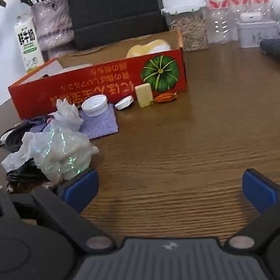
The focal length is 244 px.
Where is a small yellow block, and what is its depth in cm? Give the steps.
Location: (143, 95)
Opposite edges: (141, 84), (147, 106)
Span in the image = √((147 - 141)² + (106 - 84)²) = 23 px
Physical span ≈ 3.3 cm
Distance = focal length · physical span / span in the image = 244 · 3.3 / 23 = 35.0 cm
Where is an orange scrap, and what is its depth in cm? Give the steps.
Location: (166, 97)
Opposite edges: (154, 101), (177, 93)
Span in the image = √((177 - 154)² + (101 - 93)²) = 24 px
Physical span ≈ 3.6 cm
Distance = focal length · physical span / span in the image = 244 · 3.6 / 24 = 36.6 cm
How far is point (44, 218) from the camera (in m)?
0.071
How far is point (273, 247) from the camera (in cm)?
5.2
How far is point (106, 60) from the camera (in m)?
0.575
